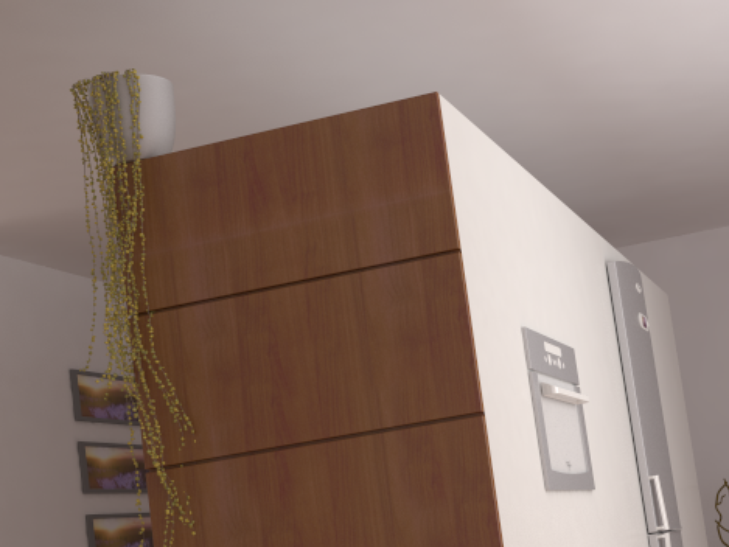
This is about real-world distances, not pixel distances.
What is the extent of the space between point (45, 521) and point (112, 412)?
838 millimetres

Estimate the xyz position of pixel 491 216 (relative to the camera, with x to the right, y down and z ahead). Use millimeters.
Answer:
(342, -153, 3706)

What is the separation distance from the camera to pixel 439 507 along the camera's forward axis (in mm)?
3259

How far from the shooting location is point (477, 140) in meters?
3.72

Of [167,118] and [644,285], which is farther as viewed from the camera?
[644,285]

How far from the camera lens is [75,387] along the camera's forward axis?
6779 mm

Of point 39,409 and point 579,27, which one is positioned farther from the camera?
point 39,409

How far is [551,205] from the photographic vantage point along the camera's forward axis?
14.7 feet

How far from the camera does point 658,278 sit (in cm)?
787

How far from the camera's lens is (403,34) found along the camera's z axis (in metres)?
4.40

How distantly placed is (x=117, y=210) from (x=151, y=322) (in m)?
0.30

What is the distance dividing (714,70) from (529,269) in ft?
4.99

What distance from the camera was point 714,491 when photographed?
7570 mm

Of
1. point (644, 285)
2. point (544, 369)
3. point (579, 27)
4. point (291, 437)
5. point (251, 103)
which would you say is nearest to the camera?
point (291, 437)

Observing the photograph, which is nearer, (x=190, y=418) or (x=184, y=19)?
(x=190, y=418)

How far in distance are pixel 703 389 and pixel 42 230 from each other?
3.72 meters

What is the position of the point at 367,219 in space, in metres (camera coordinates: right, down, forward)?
(0.01, -0.13, 3.44)

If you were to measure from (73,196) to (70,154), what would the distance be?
1.78 ft

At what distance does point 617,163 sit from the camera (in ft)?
20.3

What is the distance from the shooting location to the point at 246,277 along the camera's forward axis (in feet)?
11.6

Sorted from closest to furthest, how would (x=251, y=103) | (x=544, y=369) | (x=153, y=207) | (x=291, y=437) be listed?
(x=291, y=437) → (x=153, y=207) → (x=544, y=369) → (x=251, y=103)

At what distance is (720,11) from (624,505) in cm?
170

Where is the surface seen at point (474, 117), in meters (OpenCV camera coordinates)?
(0.42, -0.59, 5.29)
